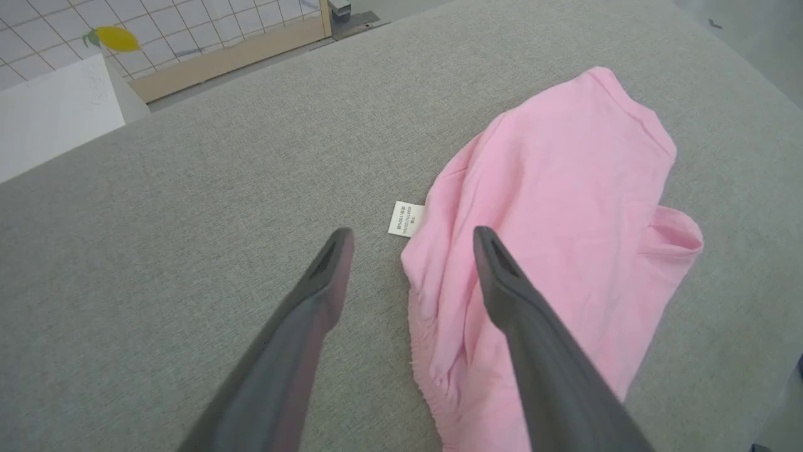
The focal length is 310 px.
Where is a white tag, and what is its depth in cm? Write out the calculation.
Pixel: (407, 219)
Edge pixels: (402, 236), (409, 203)
Size in the image = sqrt((409 - 402)**2 + (236 - 203)**2) = 34 px
Actual size ~ 2.6 cm
Distance from the camera = focal length * actual size / size in the image = 310 * 2.6 / 34 = 23.7 cm
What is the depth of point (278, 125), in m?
0.260
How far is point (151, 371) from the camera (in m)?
0.170
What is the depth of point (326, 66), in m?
0.302
